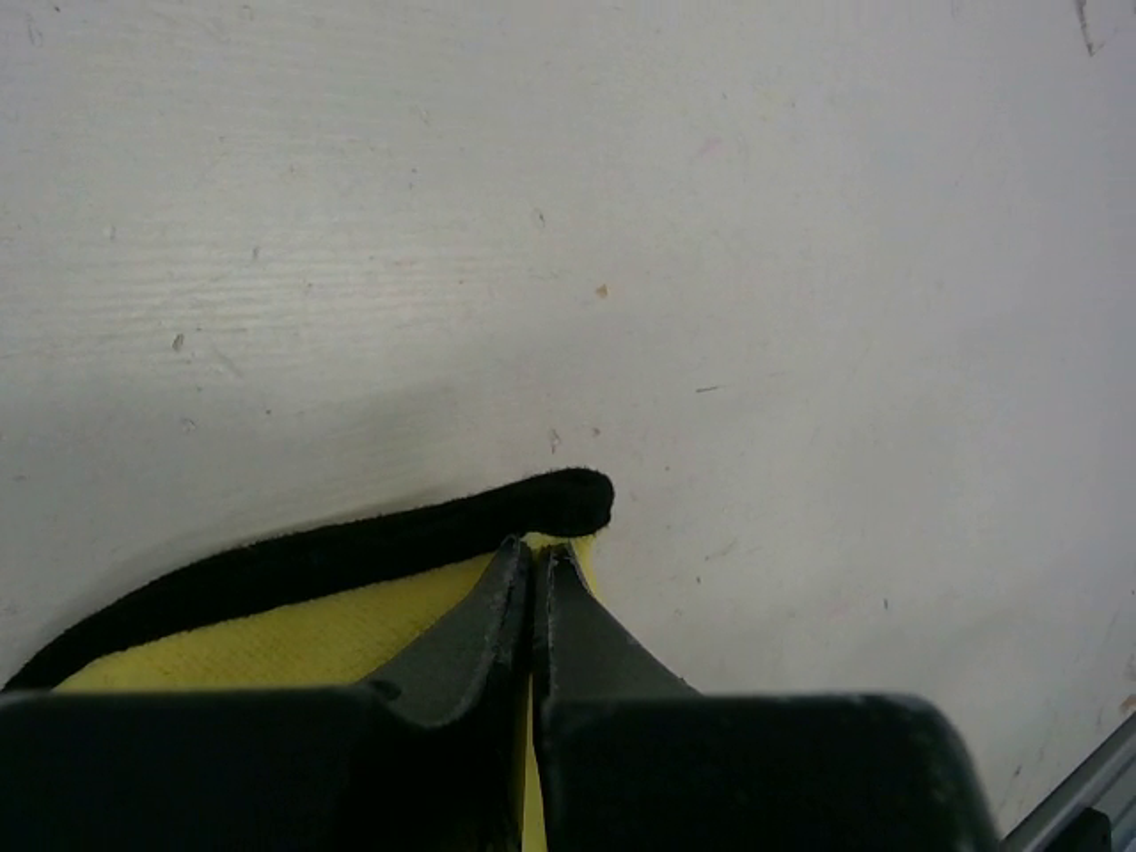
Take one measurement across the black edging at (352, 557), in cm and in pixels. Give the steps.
True span ~ 14.3 cm
Edge pixels: (48, 645), (610, 484)
Span in the image = sqrt((610 - 48)**2 + (645 - 484)**2) = 585 px
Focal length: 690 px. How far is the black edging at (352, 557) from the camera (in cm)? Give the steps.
Depth = focal length * true span / span in the image = 690 * 14.3 / 585 = 16.9 cm
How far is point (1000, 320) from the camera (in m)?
0.345
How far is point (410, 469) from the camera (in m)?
0.185
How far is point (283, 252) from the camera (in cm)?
16.6
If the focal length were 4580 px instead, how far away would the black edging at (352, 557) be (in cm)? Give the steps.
Depth = focal length * true span / span in the image = 4580 * 14.3 / 585 = 112.0 cm
